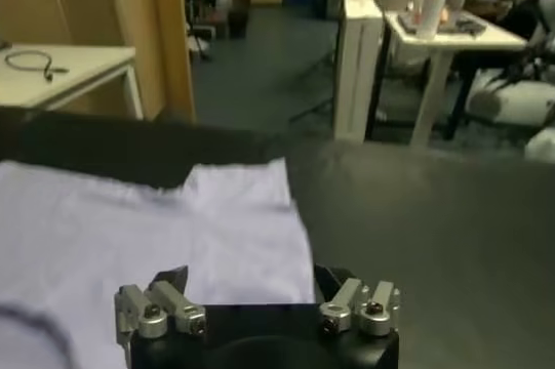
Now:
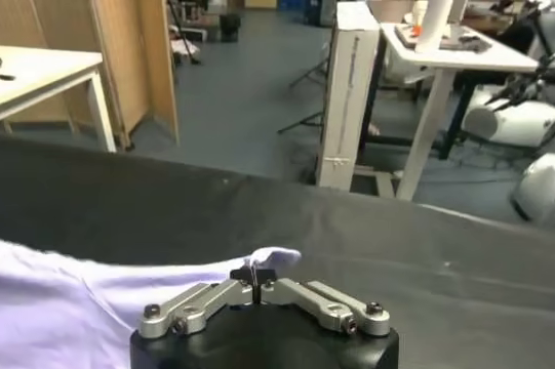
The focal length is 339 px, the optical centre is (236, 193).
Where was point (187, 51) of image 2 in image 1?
[198, 48]
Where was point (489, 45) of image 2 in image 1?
[483, 27]
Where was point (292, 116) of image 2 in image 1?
[302, 105]
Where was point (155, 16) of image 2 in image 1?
[173, 14]
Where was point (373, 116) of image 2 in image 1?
[380, 102]
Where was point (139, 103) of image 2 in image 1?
[157, 97]
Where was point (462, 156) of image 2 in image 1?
[466, 137]
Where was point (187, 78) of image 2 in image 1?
[199, 73]
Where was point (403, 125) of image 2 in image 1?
[409, 110]
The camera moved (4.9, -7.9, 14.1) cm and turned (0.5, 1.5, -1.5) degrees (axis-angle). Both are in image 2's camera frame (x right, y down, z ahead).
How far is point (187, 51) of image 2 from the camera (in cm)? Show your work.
In image 1: (198, 48)
Lens distortion: small
With the camera's turn undone = (198, 48) rotated by (-0.5, -1.5, 1.5) degrees = (193, 50)
Shift in x = 193 - 187 = 6 px, too small to triangulate
Estimated depth ≈ 395.0 cm
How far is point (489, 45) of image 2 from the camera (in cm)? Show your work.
In image 1: (483, 27)
Lens distortion: small
With the camera's turn undone = (483, 27) rotated by (-0.5, -1.5, 1.5) degrees = (473, 40)
Shift in x = 473 - 489 = -16 px
Pixels from centre = 473 - 236 = 237 px
Depth = (focal length * move right - pixels from centre * move ahead) / shift = (339 * 4.9 - 237 * 14.1) / (-16) = (1661.1 - 3341.7) / (-16) = -1680.6 / (-16) = 105.0 cm
